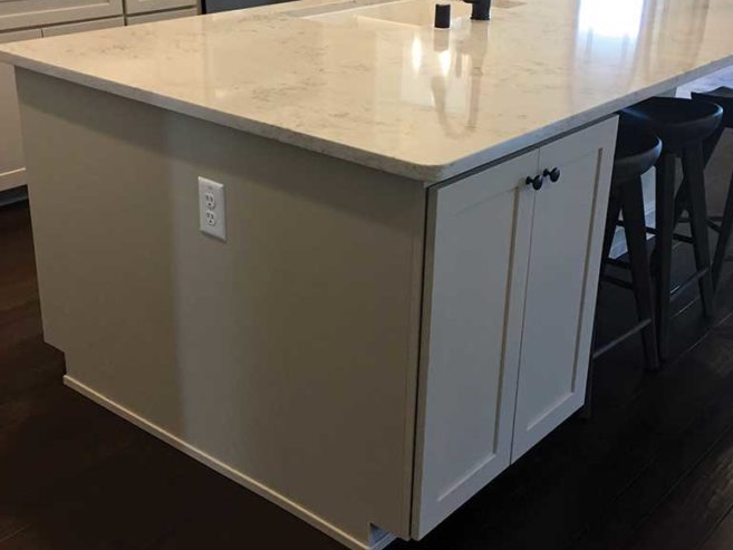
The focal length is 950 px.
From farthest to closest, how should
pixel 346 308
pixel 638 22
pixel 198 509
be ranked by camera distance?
pixel 638 22 → pixel 198 509 → pixel 346 308

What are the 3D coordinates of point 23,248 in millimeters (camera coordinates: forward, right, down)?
(3391, -1217, -96)

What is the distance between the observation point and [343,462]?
6.37 feet

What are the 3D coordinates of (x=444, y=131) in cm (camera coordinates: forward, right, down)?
(165, 14, -25)

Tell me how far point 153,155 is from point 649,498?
134 centimetres

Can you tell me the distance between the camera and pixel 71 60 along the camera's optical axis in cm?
212

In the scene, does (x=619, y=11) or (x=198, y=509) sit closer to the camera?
(x=198, y=509)

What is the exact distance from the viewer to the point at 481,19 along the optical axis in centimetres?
270

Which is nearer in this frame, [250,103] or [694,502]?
[250,103]

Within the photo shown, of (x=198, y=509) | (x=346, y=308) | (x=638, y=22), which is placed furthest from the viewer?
(x=638, y=22)

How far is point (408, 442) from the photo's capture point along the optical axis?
180 cm

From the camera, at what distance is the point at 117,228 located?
2.19 meters

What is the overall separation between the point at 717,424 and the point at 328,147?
1415mm

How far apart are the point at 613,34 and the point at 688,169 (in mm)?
443

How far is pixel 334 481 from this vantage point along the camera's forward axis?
1.98 meters

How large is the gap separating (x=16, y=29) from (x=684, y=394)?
264 cm

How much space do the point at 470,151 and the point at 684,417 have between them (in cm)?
128

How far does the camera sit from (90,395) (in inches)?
98.2

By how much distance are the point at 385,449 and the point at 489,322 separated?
12.3 inches

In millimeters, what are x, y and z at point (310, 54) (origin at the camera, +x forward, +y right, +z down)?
(2227, -131, -520)

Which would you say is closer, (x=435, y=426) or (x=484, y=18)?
(x=435, y=426)

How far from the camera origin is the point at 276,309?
1.92m

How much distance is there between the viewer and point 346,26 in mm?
2595
